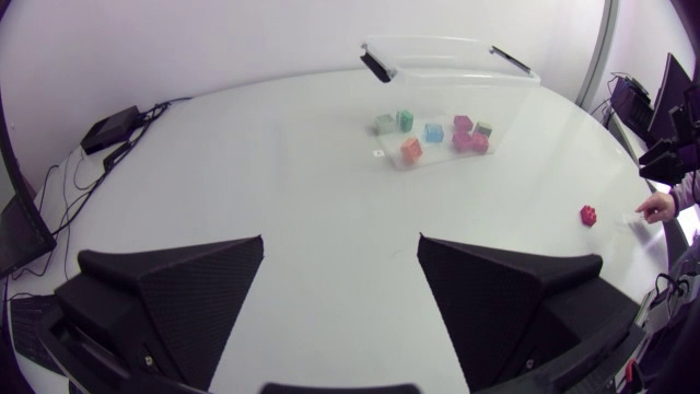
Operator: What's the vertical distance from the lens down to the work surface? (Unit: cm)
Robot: ~29cm
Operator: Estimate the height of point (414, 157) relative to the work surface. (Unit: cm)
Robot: ~2cm
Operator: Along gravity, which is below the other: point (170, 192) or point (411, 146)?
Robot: point (170, 192)
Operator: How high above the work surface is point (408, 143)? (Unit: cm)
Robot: ~5cm
